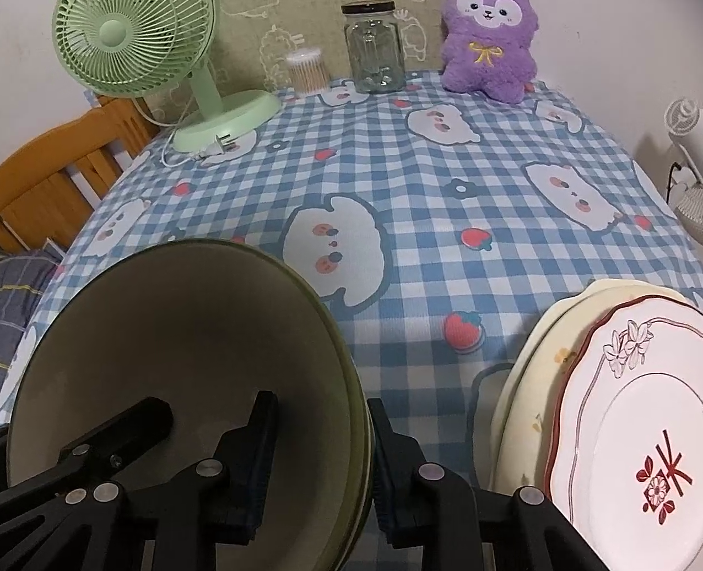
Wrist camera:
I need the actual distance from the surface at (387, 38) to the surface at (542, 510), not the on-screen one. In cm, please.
Best guess: 48.7 cm.
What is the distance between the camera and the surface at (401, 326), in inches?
About 7.7 in from the camera.
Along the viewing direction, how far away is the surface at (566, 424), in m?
Roughly 0.100 m.
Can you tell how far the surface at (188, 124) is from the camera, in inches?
Roughly 17.0 in.
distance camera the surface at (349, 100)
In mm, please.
424 mm, roughly.
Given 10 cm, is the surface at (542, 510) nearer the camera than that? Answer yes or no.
Yes
